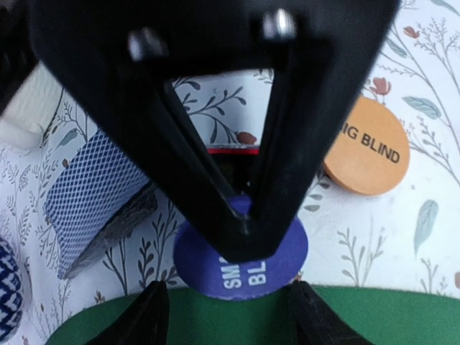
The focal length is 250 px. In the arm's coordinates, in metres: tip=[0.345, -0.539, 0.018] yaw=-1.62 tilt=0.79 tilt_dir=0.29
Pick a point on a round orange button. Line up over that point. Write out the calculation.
Round orange button: pixel (366, 162)
Spot straight below the gripper: (228, 293)
Offset right in the image ≈ 0.061 m
Offset up in the image ≈ 0.053 m
Image right, in the arm's axes = (cos(yaw), sin(yaw)) = (cos(-1.62), sin(-1.62)) = (-0.049, -0.999)
Image up, in the arm's axes = (-sin(yaw), cos(yaw)) = (0.999, -0.049)
Move = offset right × image right + offset up × image up = 0.061 × (-0.049, -0.999) + 0.053 × (0.999, -0.049) = (0.050, -0.064) m
Target = tip + move = (0.345, -0.539) + (0.050, -0.064) = (0.395, -0.603) m
Distance to move = √(0.050² + (-0.064)²) = 0.081 m
Lined up before the move (within 0.02 m)? 0.081 ≥ 0.02, so no
